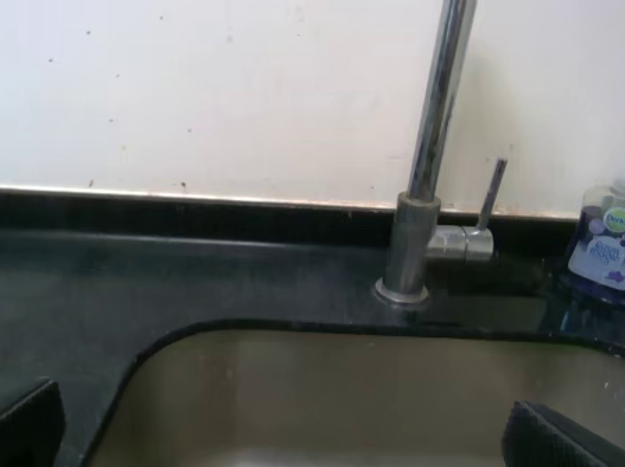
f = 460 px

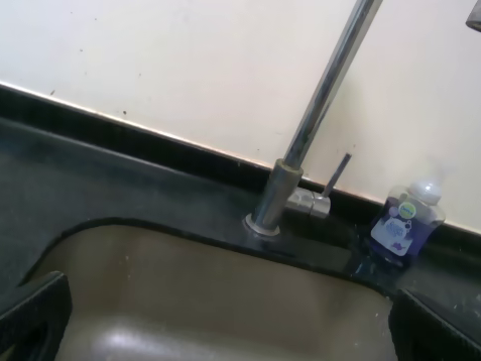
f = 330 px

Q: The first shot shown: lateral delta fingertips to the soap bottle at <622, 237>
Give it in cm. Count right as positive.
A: 26.9
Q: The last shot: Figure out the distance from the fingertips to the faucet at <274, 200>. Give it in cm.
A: 29.1
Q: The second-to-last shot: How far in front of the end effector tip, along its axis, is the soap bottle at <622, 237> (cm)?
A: 27.9
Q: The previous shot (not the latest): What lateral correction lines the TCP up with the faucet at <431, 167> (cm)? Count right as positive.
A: 9.4
